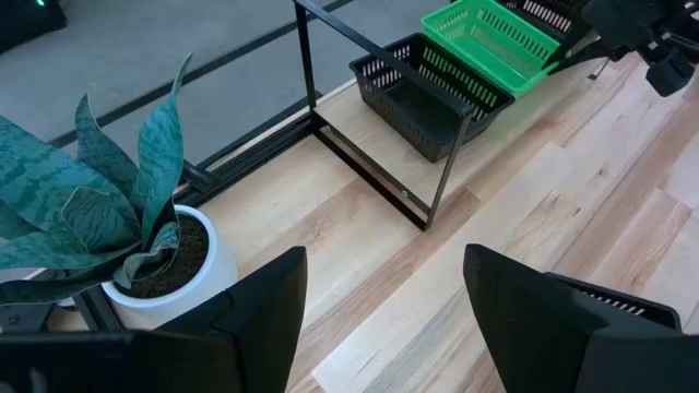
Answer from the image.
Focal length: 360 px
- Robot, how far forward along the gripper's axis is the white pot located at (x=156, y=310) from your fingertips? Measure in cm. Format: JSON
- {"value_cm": 14.3}
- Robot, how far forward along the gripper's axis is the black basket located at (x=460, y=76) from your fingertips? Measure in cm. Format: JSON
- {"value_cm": 34.7}
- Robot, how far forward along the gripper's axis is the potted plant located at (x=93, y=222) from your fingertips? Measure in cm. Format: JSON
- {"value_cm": 10.1}
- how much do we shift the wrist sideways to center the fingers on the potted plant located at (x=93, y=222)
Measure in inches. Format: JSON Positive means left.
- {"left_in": 6.7}
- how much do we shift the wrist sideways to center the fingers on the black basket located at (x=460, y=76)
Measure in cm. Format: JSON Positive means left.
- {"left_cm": -11.6}
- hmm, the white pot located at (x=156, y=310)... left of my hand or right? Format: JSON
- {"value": "left"}
